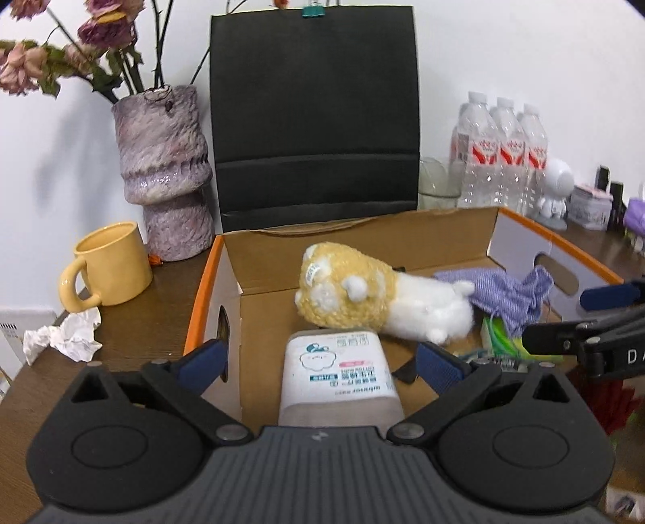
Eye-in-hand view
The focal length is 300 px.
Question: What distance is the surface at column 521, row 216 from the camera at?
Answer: 28.2 cm

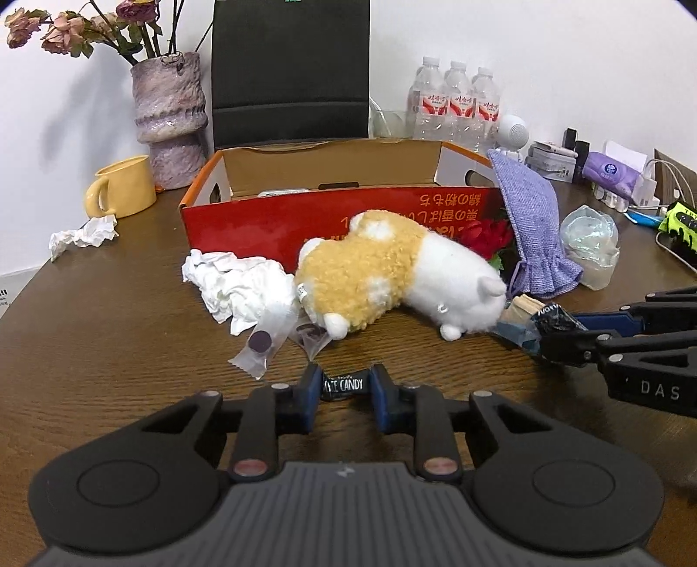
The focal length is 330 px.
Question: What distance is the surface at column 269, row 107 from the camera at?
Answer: 44.4 cm

